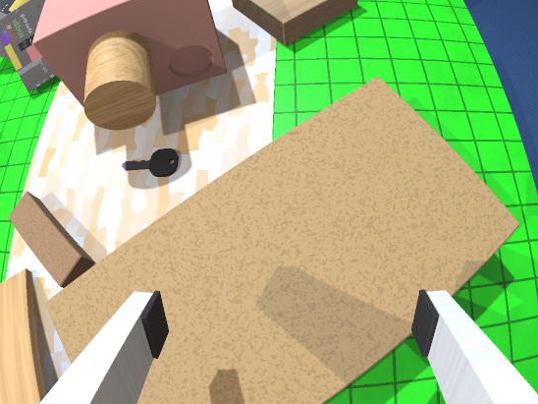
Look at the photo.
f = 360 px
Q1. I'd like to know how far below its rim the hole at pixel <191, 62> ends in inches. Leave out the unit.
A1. 0.2

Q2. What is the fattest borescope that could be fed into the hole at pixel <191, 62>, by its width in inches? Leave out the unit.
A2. 1.3

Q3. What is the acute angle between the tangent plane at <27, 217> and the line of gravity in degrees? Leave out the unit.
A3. 90

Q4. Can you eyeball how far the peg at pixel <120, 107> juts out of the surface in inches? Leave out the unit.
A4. 1.8

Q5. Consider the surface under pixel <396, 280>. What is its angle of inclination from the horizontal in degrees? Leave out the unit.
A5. 0

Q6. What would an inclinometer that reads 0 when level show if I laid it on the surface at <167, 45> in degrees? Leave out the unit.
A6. 90

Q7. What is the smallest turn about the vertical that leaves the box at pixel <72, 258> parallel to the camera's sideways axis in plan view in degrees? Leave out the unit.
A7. 36

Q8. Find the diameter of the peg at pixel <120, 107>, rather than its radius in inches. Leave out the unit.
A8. 1.8

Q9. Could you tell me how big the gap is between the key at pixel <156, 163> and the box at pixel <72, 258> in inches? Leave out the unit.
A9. 2.4

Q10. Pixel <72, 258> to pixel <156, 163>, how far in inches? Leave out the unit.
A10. 3.3

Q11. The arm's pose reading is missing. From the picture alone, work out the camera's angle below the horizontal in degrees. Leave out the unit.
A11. 68

